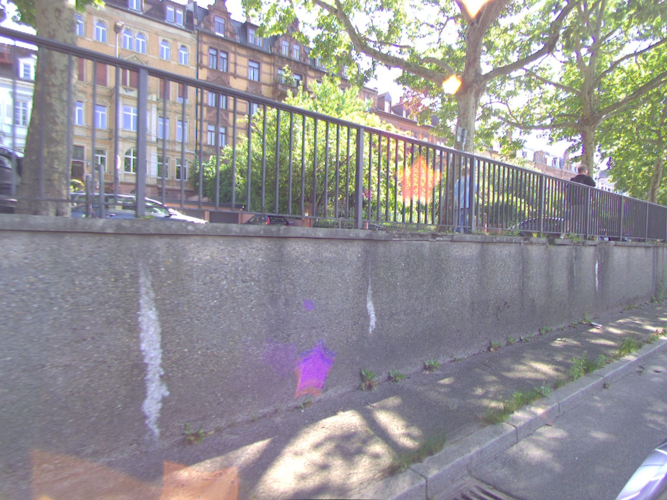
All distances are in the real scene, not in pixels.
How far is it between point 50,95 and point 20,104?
16cm

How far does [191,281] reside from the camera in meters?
2.86

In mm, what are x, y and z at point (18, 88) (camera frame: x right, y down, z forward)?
(-1772, -876, 2331)

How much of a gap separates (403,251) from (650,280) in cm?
899

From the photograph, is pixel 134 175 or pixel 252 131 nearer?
pixel 252 131

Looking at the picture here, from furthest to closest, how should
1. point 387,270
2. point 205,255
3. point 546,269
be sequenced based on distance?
point 546,269 → point 387,270 → point 205,255

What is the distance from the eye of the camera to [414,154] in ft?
14.9

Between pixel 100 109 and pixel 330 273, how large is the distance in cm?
205

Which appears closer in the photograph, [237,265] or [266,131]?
[237,265]

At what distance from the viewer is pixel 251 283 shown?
10.2 ft

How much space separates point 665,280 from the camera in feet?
34.9

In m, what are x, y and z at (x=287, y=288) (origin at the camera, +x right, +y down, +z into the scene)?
(-0.37, 0.30, 3.32)

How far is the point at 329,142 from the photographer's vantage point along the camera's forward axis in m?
3.77

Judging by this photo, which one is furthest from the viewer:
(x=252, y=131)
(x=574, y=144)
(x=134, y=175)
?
(x=134, y=175)

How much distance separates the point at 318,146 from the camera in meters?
3.68

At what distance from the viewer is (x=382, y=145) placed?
417 centimetres

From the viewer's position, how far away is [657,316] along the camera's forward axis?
8047mm

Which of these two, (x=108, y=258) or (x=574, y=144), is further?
(x=574, y=144)

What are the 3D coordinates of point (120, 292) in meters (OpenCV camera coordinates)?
(-1.31, 0.25, 2.56)

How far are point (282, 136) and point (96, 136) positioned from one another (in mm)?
1362

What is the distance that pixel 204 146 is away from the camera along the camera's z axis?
300 cm

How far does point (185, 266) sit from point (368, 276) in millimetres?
1746

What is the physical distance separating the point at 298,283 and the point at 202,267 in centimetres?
83
